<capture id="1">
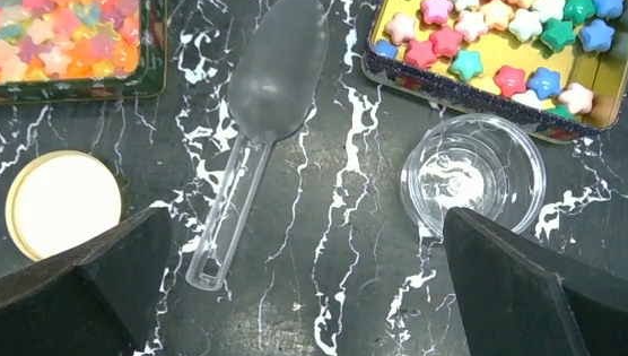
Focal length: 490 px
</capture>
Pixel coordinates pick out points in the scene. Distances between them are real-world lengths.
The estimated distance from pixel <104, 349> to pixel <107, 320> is 0.6 centimetres.
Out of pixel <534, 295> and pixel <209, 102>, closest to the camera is pixel <534, 295>.
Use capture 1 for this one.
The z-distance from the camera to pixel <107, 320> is 10.6 centimetres.
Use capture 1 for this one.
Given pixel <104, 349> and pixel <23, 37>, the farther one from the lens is pixel <23, 37>.
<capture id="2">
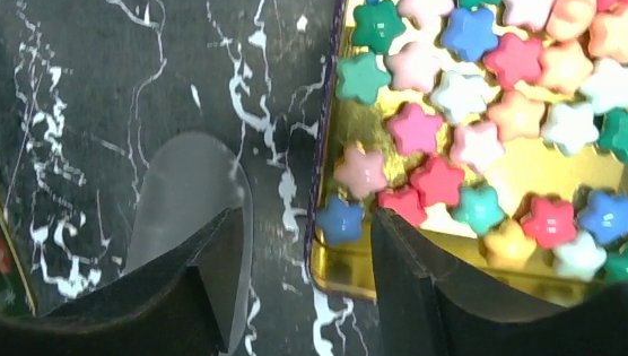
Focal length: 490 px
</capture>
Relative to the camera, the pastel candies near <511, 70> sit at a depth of 20.2 centimetres.
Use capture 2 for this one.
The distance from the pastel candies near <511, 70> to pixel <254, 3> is 11.5 centimetres.
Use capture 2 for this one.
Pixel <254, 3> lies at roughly 21.7 centimetres from the camera.
